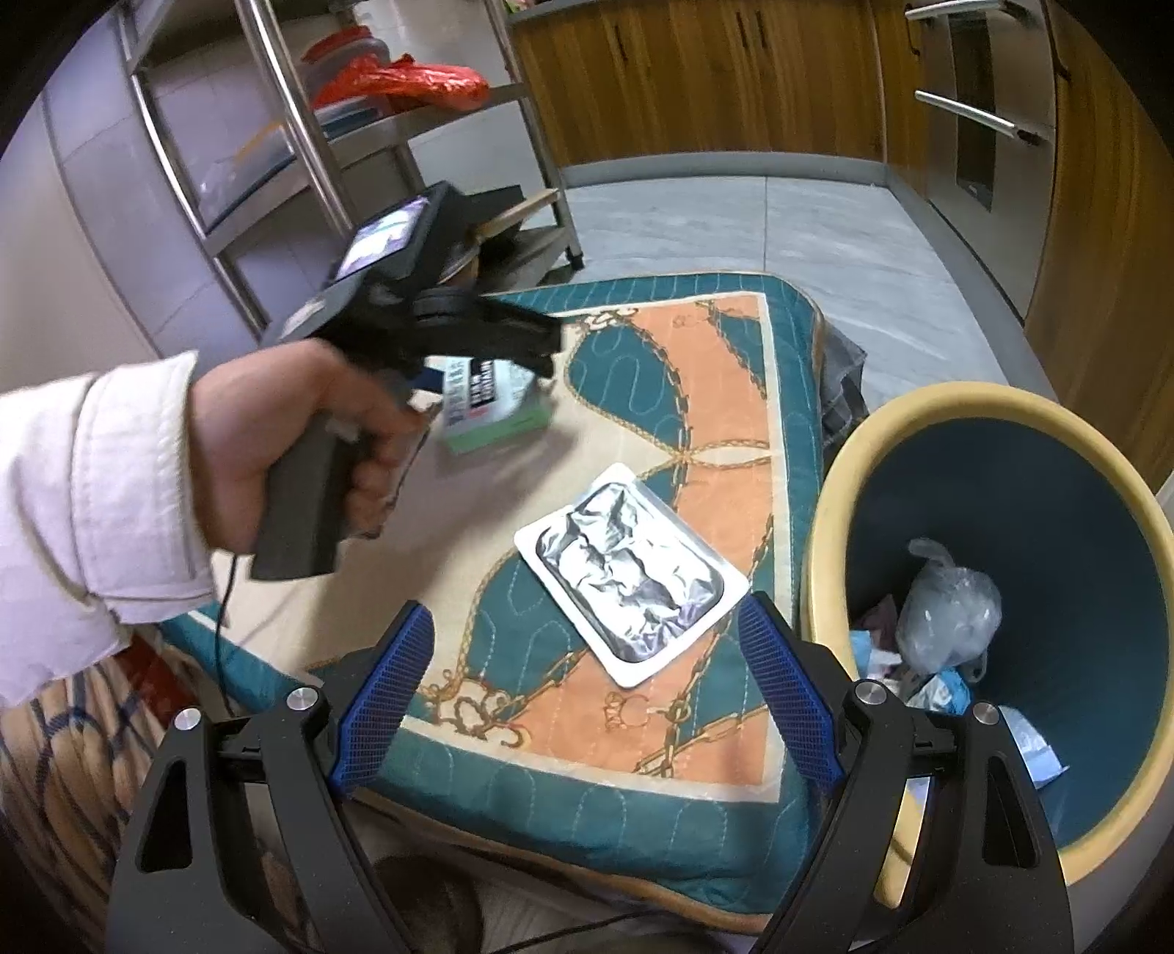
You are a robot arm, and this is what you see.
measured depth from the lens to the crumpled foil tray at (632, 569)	19.3 centimetres
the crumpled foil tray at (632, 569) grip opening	6.7 centimetres
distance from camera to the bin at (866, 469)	17.2 centimetres
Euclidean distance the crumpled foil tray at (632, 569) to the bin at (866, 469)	11.3 centimetres
